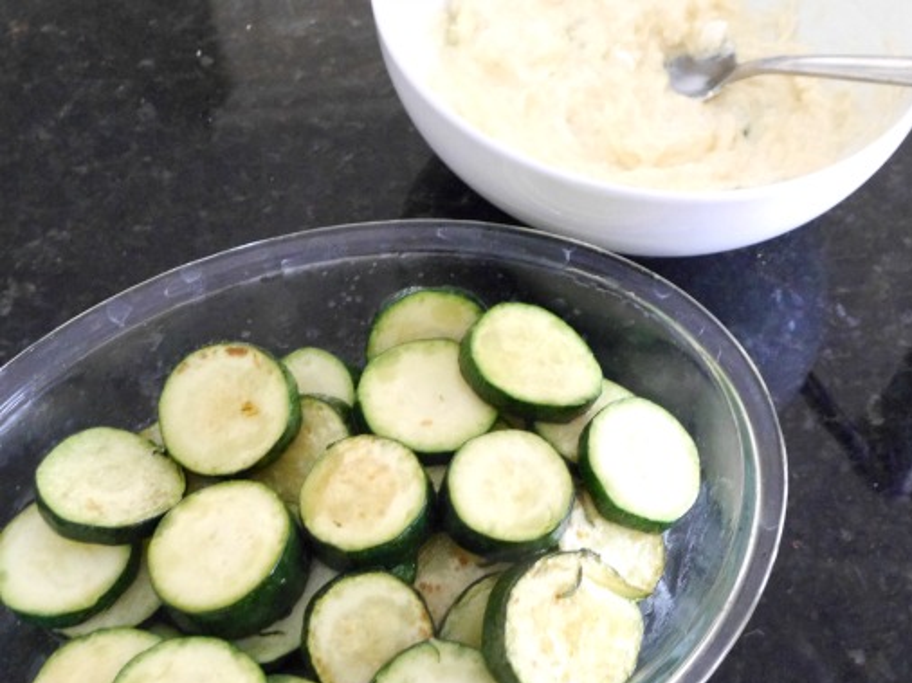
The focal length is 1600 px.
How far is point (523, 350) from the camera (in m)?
0.53
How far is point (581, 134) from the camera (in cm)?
61.9
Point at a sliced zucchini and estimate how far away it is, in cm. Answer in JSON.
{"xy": [228, 559], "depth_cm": 48.9}
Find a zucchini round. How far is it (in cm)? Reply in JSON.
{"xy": [561, 633], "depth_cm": 47.5}
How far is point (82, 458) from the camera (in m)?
0.52
